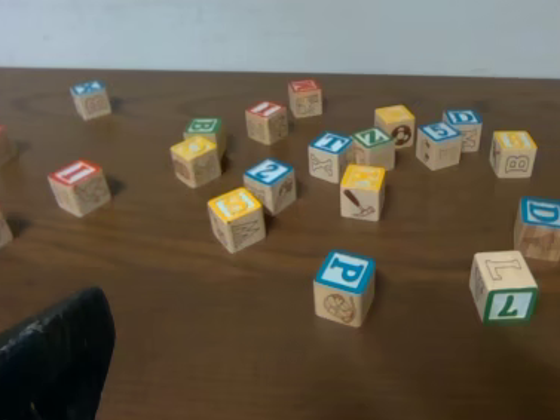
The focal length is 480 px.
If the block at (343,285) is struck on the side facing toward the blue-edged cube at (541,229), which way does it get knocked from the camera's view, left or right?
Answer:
left
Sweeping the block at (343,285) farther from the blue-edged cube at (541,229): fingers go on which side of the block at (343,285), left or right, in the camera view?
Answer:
right
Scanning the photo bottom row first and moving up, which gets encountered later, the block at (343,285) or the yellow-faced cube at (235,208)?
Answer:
the yellow-faced cube
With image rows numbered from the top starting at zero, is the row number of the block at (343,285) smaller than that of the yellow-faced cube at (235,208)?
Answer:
no
